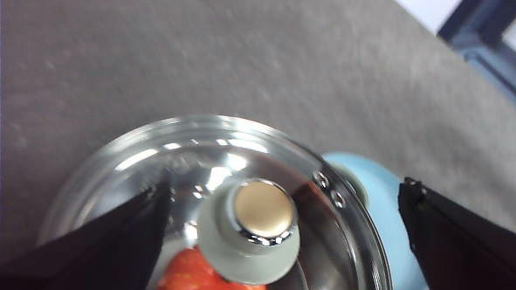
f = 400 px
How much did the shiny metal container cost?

The photo can't show that.

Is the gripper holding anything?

It doesn't appear to be holding anything.

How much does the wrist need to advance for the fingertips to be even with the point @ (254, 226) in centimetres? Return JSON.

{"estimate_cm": 9.0}

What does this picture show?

Dark gripper fingers are over a shiny metal container that holds a pale rounded object with a tan top and something red, with a light blue object beside it on a dark surface.

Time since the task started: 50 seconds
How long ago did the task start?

50 seconds ago

